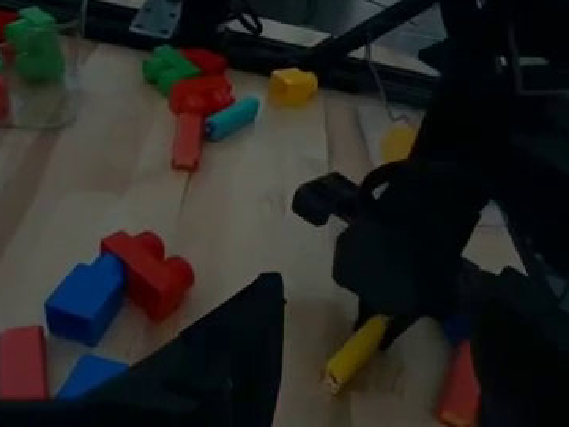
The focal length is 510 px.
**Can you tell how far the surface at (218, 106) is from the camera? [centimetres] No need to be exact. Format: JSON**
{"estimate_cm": 55}

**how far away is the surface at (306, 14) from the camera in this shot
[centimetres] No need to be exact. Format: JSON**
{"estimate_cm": 302}

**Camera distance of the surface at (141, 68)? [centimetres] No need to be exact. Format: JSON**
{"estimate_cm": 61}

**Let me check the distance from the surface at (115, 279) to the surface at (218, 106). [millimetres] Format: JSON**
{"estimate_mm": 261}

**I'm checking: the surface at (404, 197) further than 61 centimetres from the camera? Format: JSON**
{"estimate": false}

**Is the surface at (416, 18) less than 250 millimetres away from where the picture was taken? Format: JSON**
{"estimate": false}

